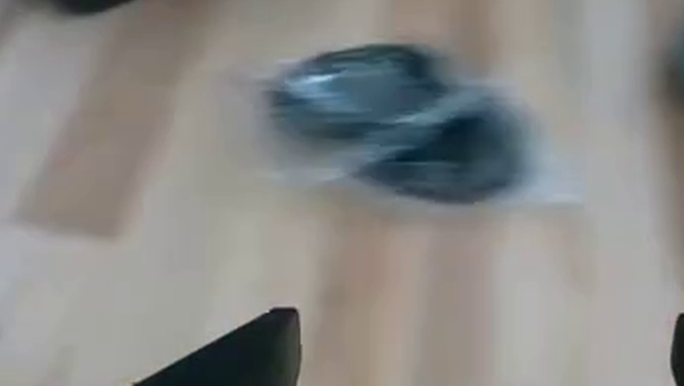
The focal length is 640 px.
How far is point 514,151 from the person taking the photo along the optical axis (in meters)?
0.33

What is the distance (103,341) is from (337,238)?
0.11 metres

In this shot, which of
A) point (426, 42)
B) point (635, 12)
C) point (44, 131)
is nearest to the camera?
point (44, 131)

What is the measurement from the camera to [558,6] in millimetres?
416

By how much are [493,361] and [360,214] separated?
93mm

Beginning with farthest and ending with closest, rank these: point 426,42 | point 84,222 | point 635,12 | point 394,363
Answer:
point 635,12 → point 426,42 → point 84,222 → point 394,363

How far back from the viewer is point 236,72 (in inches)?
14.09

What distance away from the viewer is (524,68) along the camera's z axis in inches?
15.00

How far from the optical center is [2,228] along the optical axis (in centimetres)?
29.4

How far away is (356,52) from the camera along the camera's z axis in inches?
14.20

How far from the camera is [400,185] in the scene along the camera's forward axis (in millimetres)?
314

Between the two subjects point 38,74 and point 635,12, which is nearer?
point 38,74

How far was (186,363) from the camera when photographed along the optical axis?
0.279 ft

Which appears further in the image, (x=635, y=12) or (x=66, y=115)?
(x=635, y=12)

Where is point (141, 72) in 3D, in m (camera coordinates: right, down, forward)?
(-0.102, -0.062, 0.352)

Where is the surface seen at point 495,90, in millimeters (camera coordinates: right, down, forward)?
(89, -60, 369)

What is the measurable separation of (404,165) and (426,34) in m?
0.11

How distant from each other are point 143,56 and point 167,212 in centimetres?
9.9

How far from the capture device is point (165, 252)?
29.4cm

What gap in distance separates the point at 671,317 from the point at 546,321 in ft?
0.21

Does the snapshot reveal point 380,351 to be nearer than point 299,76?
Yes

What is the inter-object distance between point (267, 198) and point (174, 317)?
7.1 centimetres

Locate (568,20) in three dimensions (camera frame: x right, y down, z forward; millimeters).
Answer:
(148, -112, 410)
